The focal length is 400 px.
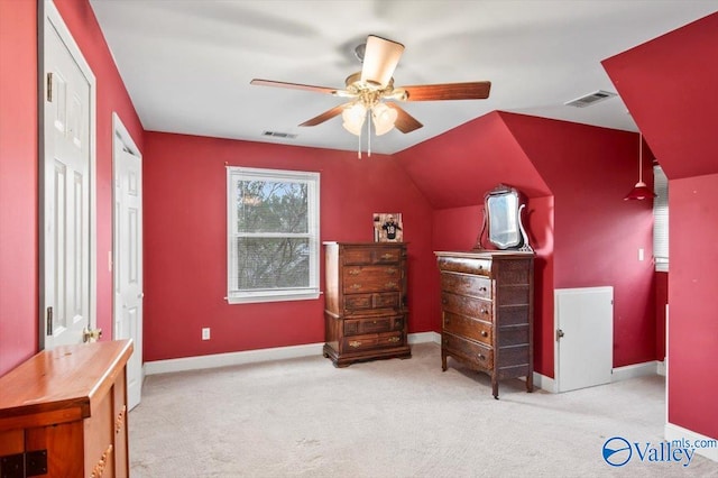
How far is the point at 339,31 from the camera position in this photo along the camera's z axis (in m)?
2.11

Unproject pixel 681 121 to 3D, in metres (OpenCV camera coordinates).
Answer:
(1.96, -0.71, 2.42)

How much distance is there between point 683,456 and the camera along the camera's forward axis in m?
2.54

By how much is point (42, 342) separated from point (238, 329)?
3314mm

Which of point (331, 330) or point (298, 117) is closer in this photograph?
point (298, 117)

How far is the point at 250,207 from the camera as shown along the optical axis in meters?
4.50

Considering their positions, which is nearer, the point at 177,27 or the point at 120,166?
the point at 177,27

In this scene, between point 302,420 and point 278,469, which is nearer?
point 278,469

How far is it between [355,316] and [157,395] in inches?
79.3

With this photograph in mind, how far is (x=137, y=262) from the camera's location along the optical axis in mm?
3525

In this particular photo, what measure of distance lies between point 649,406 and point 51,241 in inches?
165

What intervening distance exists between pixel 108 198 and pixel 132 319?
147 cm

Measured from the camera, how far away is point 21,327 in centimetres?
110

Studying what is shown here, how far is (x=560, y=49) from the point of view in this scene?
2271 mm

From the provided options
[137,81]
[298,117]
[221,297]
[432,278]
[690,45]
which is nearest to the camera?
[690,45]

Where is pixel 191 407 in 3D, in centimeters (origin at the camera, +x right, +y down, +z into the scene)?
(-137, 138, 325)

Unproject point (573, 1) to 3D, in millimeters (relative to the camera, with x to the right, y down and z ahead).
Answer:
(982, -1085, 1818)

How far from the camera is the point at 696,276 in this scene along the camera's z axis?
8.61ft

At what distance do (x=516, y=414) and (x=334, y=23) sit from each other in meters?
3.04

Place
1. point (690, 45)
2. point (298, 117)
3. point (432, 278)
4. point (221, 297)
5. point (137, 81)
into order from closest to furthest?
point (690, 45), point (137, 81), point (298, 117), point (221, 297), point (432, 278)

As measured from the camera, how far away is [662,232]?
409cm

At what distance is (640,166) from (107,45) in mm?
4567

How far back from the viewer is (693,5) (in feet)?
5.97
